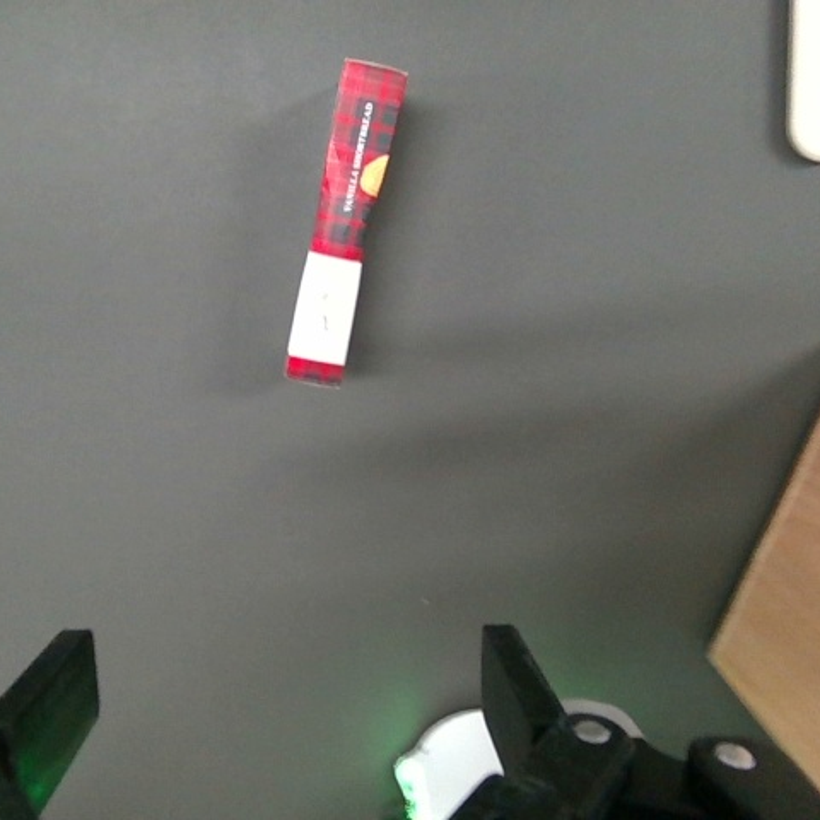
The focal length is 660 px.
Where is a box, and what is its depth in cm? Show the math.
Location: (342, 224)
Edge pixels: (308, 380), (377, 65)
Span in the image = sqrt((377 - 308)^2 + (380 - 65)^2) = 322 px
Real span: about 20.8 cm
Depth = focal length * real span / span in the image = 660 * 20.8 / 322 = 42.6 cm
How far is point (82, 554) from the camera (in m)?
0.639
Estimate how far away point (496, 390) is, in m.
0.586
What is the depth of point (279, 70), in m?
0.500
